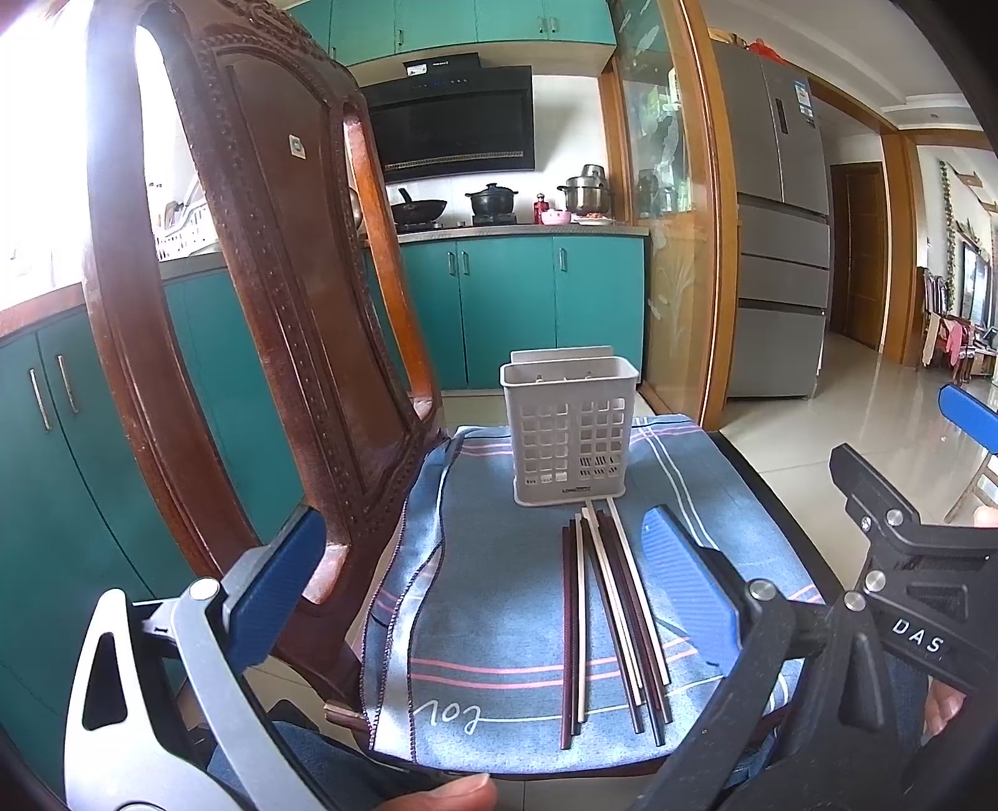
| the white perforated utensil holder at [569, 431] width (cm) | 12 |
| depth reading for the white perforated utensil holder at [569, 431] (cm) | 37 |
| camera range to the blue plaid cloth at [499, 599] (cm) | 28 |
